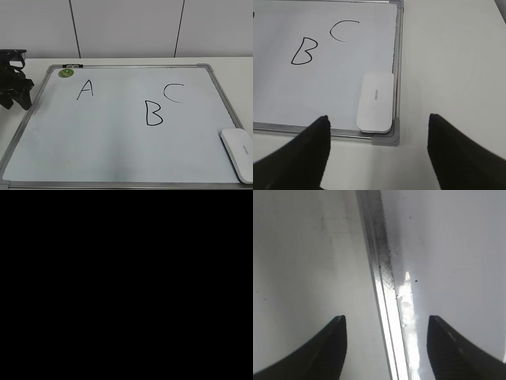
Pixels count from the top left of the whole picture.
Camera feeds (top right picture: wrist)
the eraser at 376,101 camera range - 360 mm
grip width for the eraser at 376,101 - 63 mm
